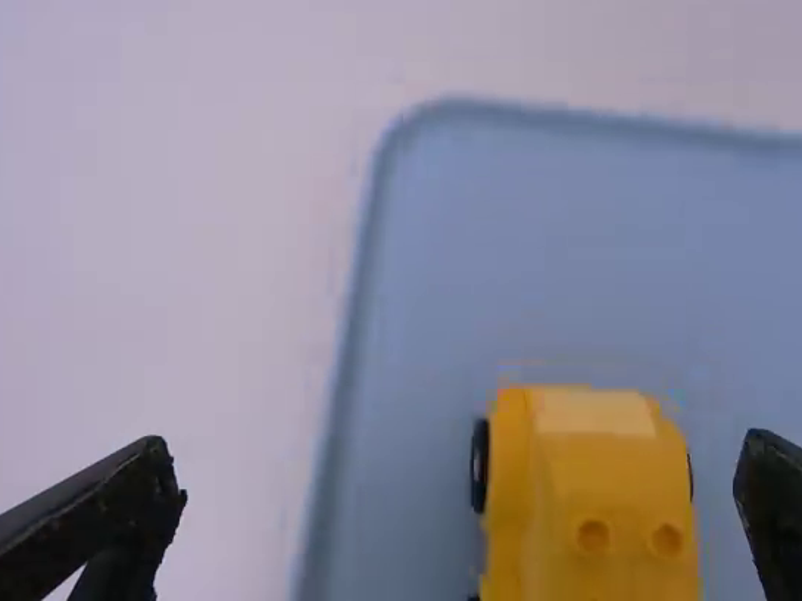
[request] How far left or right should I steer the arm to line up with the tray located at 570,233?
[reply] right: 1.8 inches
[request] Please say if the car is on the left or right of the tool.
[reply] right
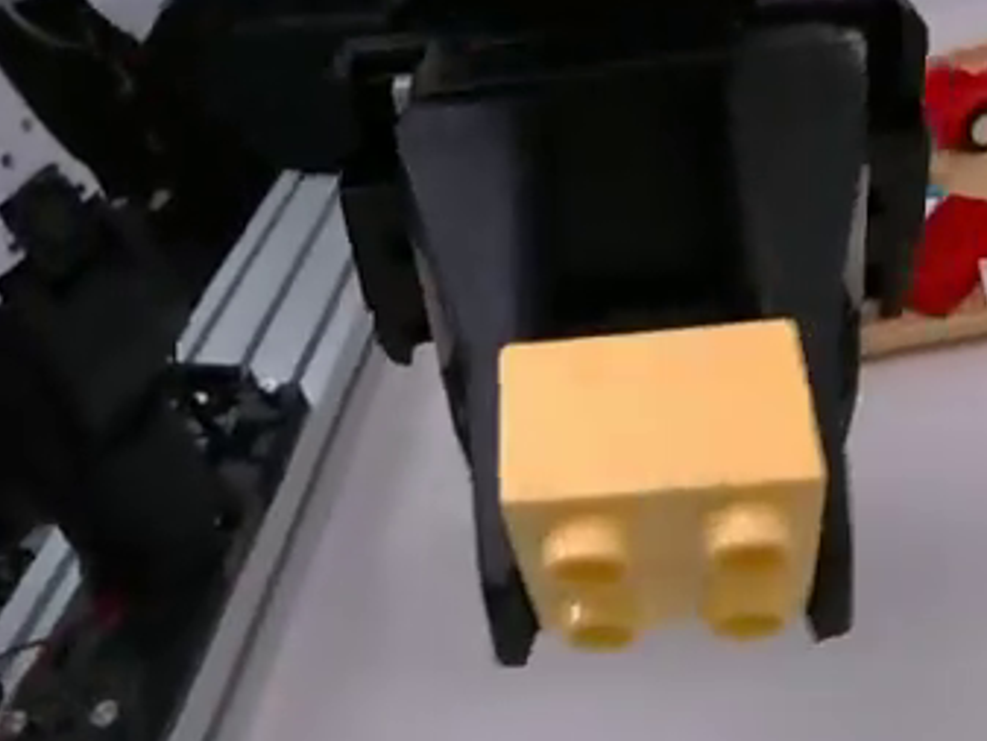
[request] How far left or right should I steer the arm to line up with the block?
[reply] right: 0.5 inches
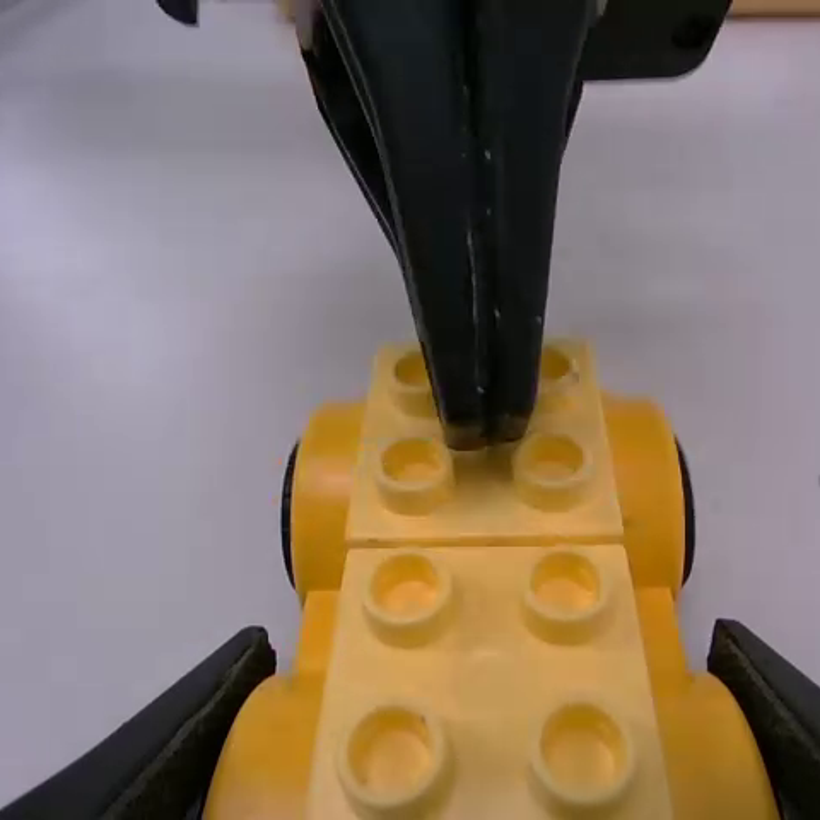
[request] How far left or right should I steer the arm to line up with the studs located at 409,588?
[reply] left: 0.4 inches
